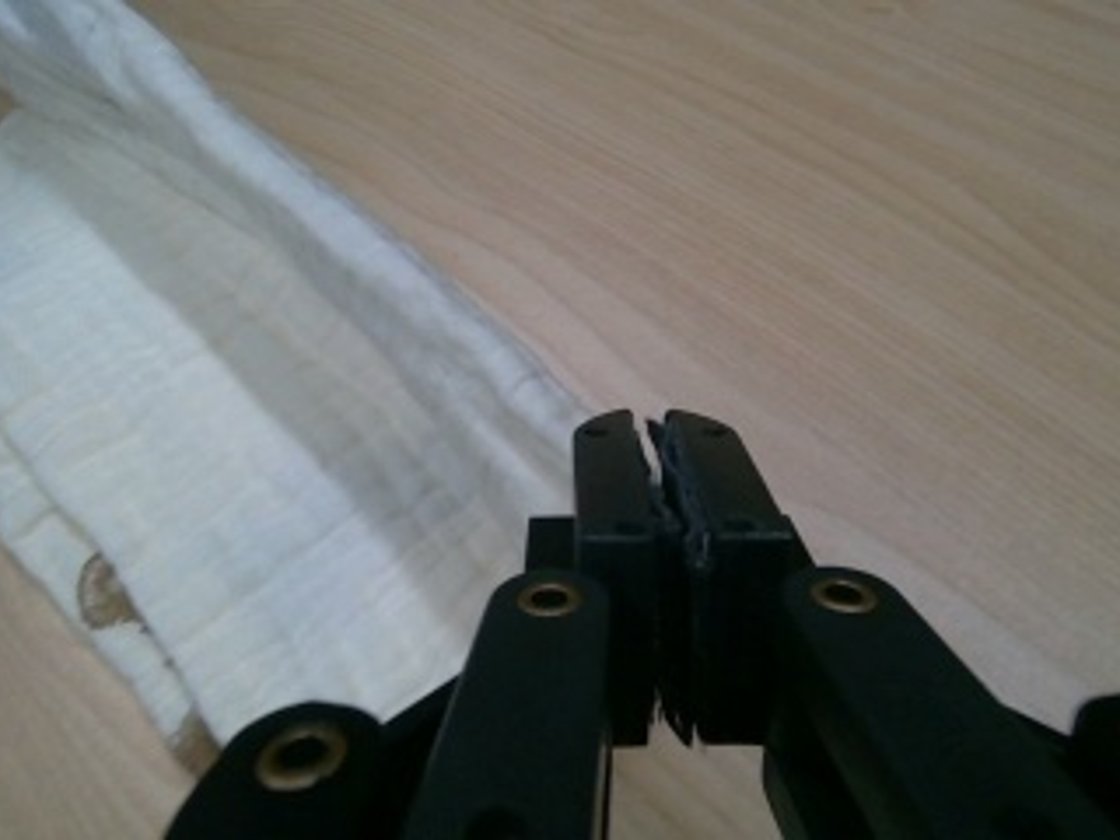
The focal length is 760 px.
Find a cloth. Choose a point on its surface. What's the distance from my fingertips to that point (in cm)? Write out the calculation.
Where the fingertips would meet: pixel (642, 478), depth ≈ 11.2 cm
Cloth: pixel (257, 428), depth ≈ 18.4 cm
Forward = object depth - fingertip depth = 18.4 - 11.2 = 7.2 cm
Right of the fingertips ≈ -8.8 cm
Down from the fingertips ≈ -0.7 cm
Straight-line distance = √(forward² + right² + down²) = √(7.2² + (-8.8)² + (-0.7)²) = 11.4 cm
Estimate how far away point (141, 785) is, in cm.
14.3
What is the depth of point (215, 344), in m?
0.200
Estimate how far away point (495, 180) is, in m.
0.231
